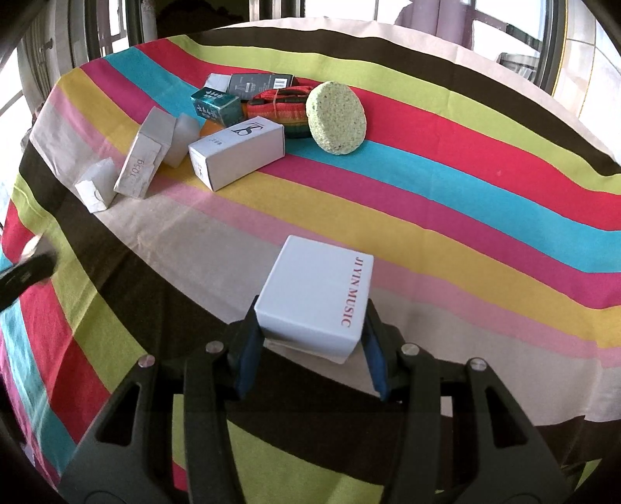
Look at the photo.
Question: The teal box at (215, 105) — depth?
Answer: About 0.197m

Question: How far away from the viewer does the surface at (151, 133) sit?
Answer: About 0.158m

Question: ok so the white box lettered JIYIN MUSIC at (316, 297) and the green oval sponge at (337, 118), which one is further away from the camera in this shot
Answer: The green oval sponge

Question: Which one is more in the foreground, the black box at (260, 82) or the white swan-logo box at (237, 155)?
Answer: The white swan-logo box

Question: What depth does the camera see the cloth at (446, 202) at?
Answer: About 0.193m

